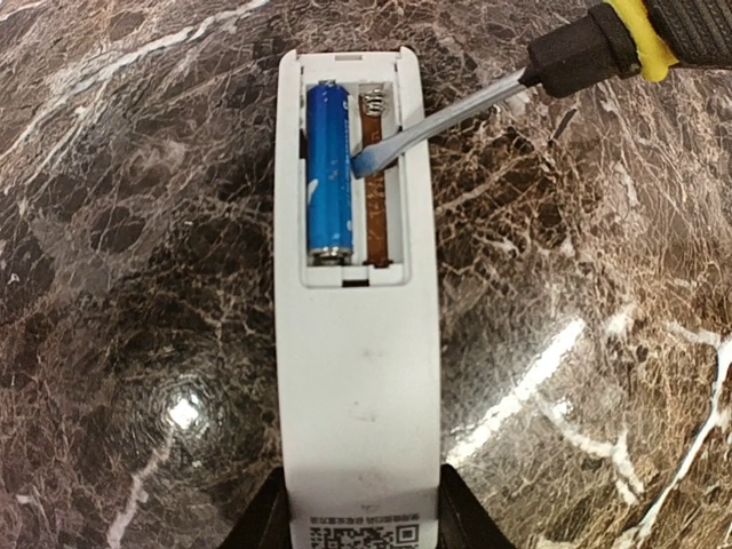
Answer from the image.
Q1. If I'm looking through this camera, how far away is the spot at pixel (239, 89)?
A1. 10.9 cm

Q2. Determine the distance from the spot at pixel (239, 89) to the spot at pixel (396, 412).
A2. 10.1 cm

Q3. depth check: the spot at pixel (418, 480) beyond the spot at pixel (231, 302)? (Y/N)
A3. N

Q4. Which sits closer to the camera, the spot at pixel (153, 170) or the spot at pixel (396, 412), in this frame?
A4. The spot at pixel (396, 412)

Q5. Between the spot at pixel (231, 302) and the spot at pixel (525, 372), how far is it?
A5. 8.4 cm

Q6. camera to the spot at pixel (525, 372) distance pls
A6. 10.3 cm

Q7. What's the z-distance of the spot at pixel (40, 309) from the camera?
A7. 9.9 cm

